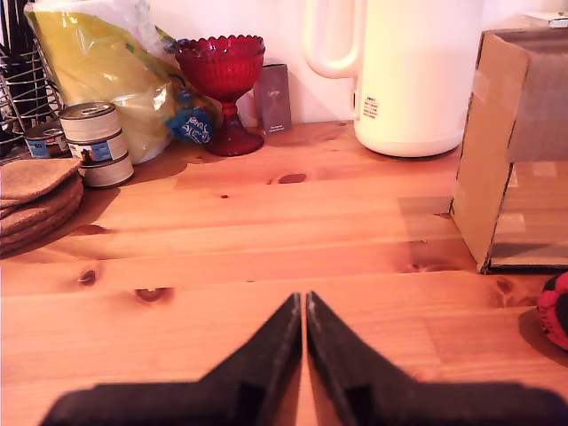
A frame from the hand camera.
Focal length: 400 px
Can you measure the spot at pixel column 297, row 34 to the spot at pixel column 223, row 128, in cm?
18.4
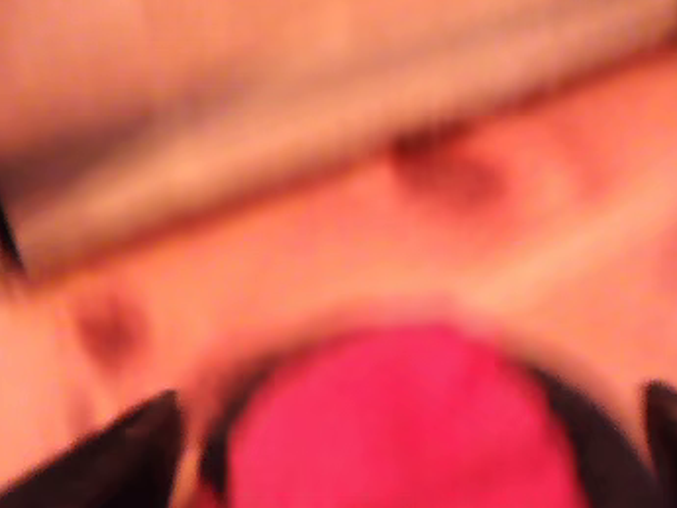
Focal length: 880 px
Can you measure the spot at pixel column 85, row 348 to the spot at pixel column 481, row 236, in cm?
6.7
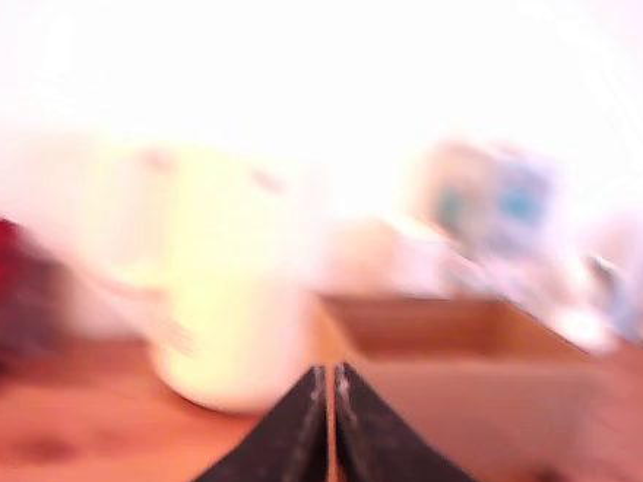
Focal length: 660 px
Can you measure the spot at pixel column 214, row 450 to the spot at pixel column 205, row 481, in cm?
44.0
